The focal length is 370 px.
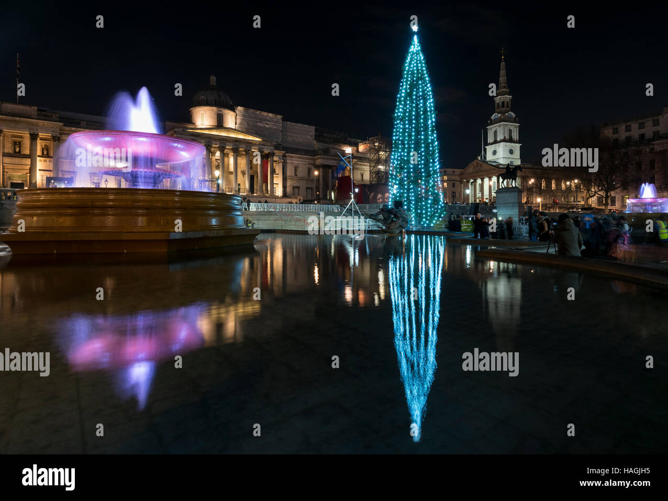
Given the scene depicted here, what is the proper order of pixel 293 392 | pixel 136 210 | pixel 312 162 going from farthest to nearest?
pixel 312 162, pixel 136 210, pixel 293 392

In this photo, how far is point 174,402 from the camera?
2193mm

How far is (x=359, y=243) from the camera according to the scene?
46.0ft

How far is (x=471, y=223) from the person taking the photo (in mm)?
23309

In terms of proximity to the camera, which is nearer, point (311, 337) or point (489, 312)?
point (311, 337)

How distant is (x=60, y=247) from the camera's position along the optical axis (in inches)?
356

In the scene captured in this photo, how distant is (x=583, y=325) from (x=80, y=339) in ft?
15.8

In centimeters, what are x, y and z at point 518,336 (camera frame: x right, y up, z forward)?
(169, -79, 334)

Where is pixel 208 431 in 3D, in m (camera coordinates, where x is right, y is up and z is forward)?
(-0.65, -0.94, 1.91)

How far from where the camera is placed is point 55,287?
5563 millimetres

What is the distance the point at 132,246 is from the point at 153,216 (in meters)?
0.94

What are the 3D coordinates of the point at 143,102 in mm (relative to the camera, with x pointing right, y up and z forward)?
(-11247, 8738, 21576)

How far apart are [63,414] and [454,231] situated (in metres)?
19.5

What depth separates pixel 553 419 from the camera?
6.62 feet

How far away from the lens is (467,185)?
260ft

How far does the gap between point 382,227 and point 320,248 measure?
8823 millimetres

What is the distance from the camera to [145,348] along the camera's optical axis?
9.94 ft

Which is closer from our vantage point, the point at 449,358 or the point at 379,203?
the point at 449,358

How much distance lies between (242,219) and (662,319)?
37.1ft

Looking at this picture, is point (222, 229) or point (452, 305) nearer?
point (452, 305)

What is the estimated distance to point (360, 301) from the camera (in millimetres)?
4705

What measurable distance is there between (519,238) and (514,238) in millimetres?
400
